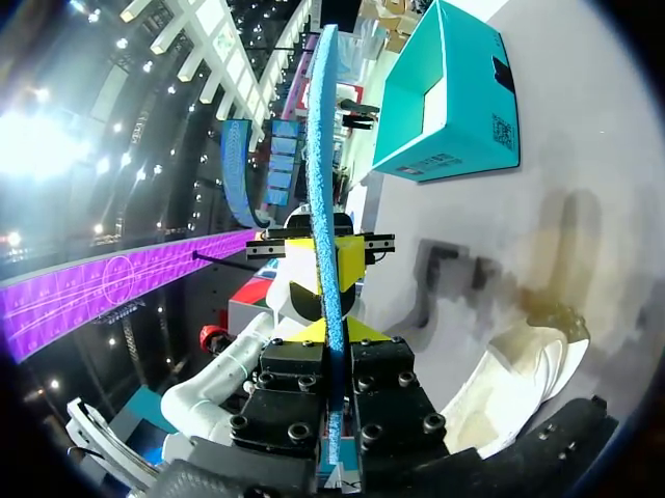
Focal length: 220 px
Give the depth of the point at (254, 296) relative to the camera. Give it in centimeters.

I'd say 548.1cm.

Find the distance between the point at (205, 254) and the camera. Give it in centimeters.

Looks like 730.8cm.

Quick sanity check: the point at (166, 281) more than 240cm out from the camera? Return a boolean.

true

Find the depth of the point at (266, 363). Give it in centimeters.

The camera is 7.1cm from the point at (266, 363).

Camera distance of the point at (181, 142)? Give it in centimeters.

The point at (181, 142) sits about 512.9cm away.

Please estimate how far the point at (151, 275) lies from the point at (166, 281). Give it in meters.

The distance is about 0.852m.

